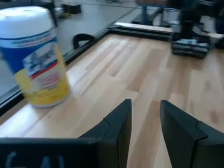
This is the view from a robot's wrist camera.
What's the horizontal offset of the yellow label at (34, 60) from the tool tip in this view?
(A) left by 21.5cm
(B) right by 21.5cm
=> A
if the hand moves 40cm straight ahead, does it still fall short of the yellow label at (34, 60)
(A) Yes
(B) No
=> B
